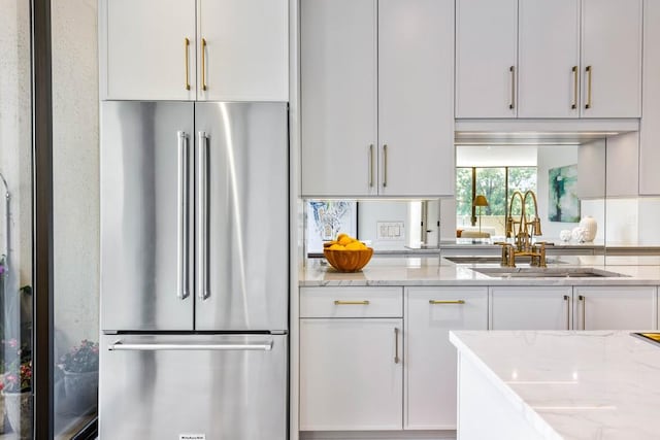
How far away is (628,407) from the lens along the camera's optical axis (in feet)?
2.60

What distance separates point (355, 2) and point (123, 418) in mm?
2401

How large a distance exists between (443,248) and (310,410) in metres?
1.29

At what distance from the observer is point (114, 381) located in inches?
80.0

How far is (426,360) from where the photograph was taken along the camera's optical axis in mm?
2234

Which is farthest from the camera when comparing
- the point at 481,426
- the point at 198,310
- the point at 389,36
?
the point at 389,36

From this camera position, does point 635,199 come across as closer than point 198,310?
No

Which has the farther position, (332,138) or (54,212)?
(332,138)

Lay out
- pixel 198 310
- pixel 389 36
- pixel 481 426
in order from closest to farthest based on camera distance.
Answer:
pixel 481 426, pixel 198 310, pixel 389 36

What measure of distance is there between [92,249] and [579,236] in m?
2.93

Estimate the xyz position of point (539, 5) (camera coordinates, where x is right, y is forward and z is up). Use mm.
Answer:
(1158, 2447, 1184)

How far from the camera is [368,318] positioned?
7.32 ft

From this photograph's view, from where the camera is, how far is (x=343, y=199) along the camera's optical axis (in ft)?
8.26

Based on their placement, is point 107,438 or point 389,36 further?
point 389,36

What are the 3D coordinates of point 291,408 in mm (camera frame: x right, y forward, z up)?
(-184, 2111, -899)

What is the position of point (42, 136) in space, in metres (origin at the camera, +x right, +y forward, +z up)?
(-1.24, 1.91, 0.36)

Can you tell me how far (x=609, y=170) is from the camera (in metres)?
2.72

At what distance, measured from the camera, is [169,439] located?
79.4 inches

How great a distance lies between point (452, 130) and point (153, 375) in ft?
6.46

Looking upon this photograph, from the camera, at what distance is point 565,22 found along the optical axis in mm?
2447

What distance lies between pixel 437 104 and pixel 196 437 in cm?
207

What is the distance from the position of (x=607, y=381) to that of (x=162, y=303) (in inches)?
68.6

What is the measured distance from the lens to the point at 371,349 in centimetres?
223
